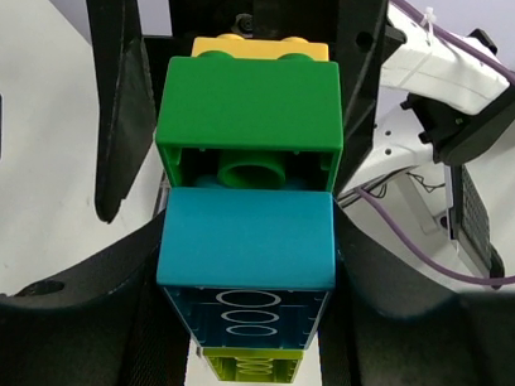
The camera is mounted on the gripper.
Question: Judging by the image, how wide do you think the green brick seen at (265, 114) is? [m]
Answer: About 0.032 m.

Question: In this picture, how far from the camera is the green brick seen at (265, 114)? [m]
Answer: About 0.088 m.

